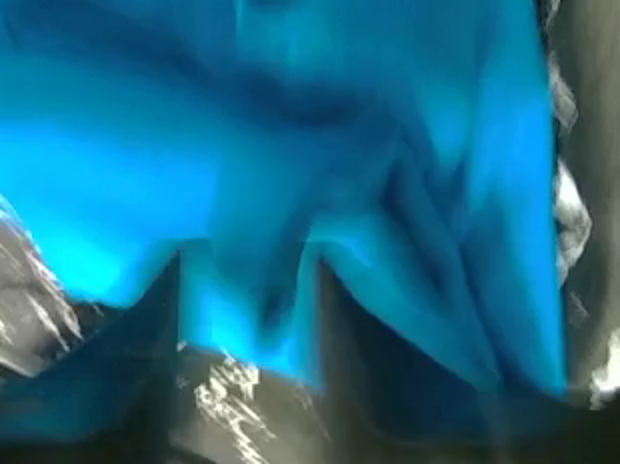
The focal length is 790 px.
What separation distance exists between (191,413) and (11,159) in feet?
0.480

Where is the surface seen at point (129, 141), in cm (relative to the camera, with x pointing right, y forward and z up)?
(-4.6, 19.7, 2.3)

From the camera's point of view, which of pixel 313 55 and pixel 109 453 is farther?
pixel 313 55

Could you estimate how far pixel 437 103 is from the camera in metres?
0.183

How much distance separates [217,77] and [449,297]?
83 millimetres

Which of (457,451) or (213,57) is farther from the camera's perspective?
(213,57)

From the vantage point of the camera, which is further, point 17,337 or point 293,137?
point 17,337

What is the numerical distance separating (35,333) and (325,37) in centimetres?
44.2

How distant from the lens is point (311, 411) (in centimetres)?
7.5

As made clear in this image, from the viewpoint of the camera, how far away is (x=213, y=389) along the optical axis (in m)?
0.438

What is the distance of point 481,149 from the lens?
19.0 cm

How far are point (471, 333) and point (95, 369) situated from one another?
147mm

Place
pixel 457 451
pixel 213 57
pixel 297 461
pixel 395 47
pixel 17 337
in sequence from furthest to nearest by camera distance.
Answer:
pixel 17 337
pixel 297 461
pixel 213 57
pixel 395 47
pixel 457 451

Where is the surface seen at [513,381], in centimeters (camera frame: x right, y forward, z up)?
(5.7, 22.9, -4.1)

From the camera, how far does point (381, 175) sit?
186 mm

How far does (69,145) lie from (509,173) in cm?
11.2

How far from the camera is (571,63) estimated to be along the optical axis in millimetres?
182

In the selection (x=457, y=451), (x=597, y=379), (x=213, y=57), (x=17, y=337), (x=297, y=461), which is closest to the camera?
(x=457, y=451)

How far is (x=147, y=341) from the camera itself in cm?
9.5

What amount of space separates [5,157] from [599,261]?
0.546 feet

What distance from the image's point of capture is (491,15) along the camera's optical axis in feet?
0.564

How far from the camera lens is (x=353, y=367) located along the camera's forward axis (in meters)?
0.088

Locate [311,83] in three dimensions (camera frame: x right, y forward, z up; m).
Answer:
(0.000, 0.187, 0.036)
